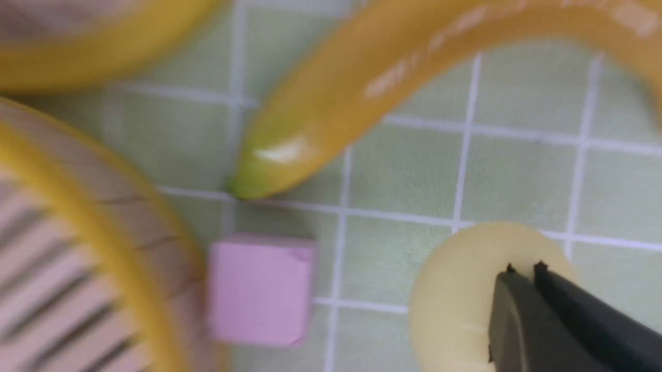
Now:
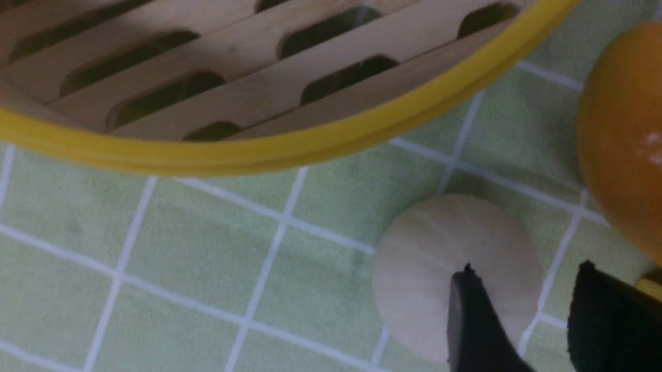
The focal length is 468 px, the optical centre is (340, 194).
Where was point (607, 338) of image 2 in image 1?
on the gripper
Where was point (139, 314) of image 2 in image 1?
out of view
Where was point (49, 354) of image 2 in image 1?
out of view
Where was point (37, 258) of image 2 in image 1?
out of view
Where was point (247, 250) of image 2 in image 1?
out of view
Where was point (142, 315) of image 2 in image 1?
out of view
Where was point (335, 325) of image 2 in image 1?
out of view
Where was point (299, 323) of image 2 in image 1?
out of view
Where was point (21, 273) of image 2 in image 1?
out of view
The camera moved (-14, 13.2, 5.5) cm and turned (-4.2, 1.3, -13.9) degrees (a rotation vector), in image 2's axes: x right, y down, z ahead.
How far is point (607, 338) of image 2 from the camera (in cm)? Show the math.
Match in image 1: it moves with the camera, so can't triangulate
Estimated depth ≈ 9.2 cm
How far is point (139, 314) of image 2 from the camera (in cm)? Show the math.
Match in image 1: out of view, so can't triangulate
Estimated depth ≈ 19.2 cm
